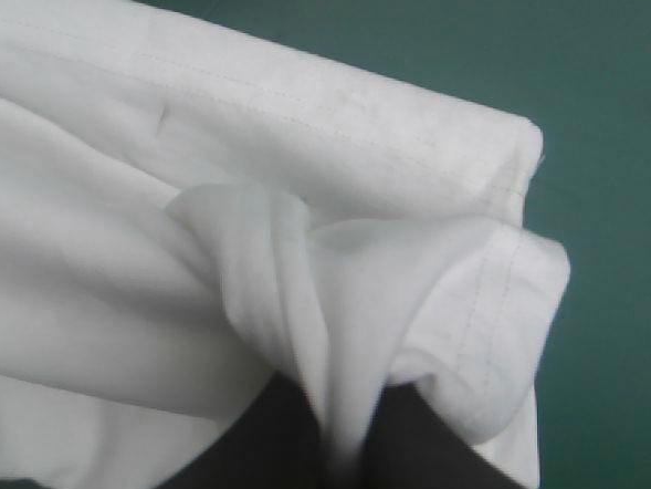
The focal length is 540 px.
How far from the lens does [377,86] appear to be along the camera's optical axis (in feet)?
0.529

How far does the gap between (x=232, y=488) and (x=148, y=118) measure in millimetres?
119

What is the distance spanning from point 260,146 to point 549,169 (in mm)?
97

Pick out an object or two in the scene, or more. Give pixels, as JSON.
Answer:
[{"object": "T-shirt", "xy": [312, 282]}]

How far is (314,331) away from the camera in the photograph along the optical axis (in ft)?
0.330

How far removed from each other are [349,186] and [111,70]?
0.075m

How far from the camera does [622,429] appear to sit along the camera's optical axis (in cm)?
20.2

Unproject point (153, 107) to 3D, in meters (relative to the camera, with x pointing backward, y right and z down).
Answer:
(-0.156, -0.049, -0.039)

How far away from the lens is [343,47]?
0.172 meters

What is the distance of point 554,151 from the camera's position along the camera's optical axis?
0.181m

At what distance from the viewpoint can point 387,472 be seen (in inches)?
2.72

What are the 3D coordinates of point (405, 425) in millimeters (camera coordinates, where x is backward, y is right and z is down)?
(-81, 12, 26)

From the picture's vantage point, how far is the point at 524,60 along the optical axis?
17.5cm

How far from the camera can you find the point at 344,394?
93mm
